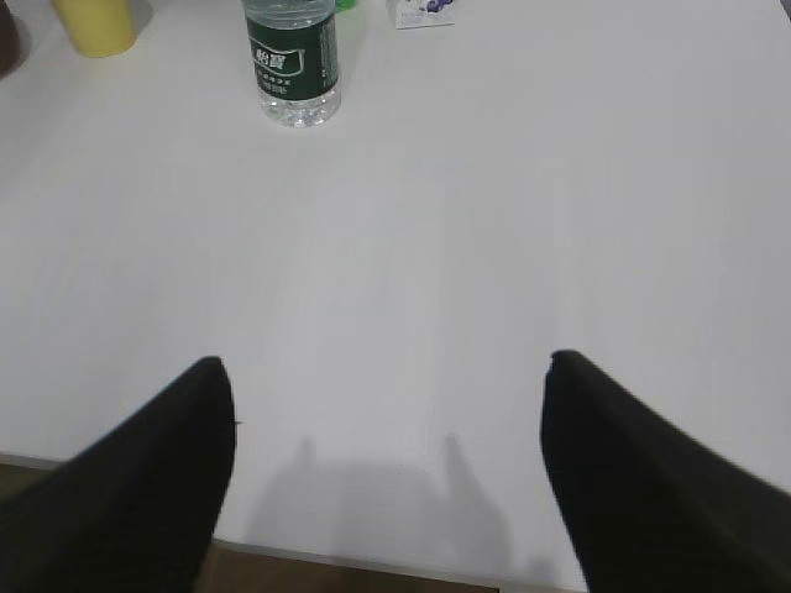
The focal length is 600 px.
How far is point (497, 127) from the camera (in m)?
0.425
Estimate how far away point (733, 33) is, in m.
0.495
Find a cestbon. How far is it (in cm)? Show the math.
Pixel: (293, 63)
Edges: (253, 65), (337, 59)
Size in the image = √((337 − 253)² + (65 − 59)²) = 84 px
True size ≈ 5.4 cm
Distance from the camera = focal length × true size / size in the image = 600 × 5.4 / 84 = 38.6 cm
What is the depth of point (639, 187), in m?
0.391
